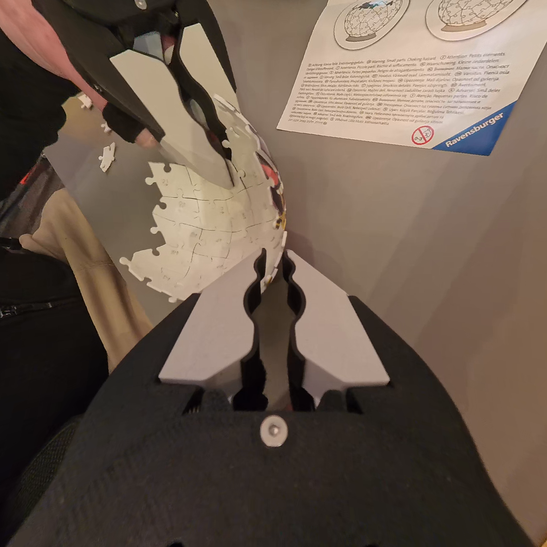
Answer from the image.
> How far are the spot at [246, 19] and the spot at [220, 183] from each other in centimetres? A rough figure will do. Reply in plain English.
Straight-line distance, the spot at [246, 19] to the spot at [220, 183]: 19 cm.
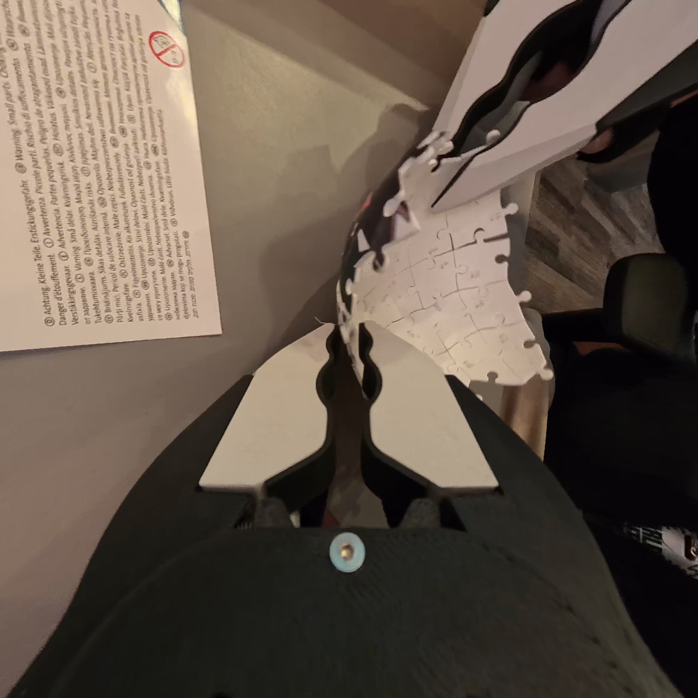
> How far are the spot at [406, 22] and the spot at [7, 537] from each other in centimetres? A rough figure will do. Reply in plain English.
Straight-line distance, the spot at [406, 22] to the spot at [7, 537]: 31 cm.
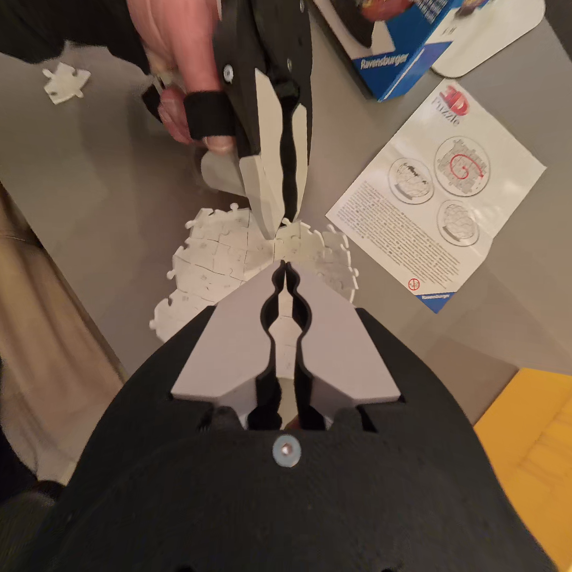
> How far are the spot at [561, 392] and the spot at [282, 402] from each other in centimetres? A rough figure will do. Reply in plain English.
Straight-line distance, the spot at [561, 392] to the spot at [282, 402]: 23 cm.
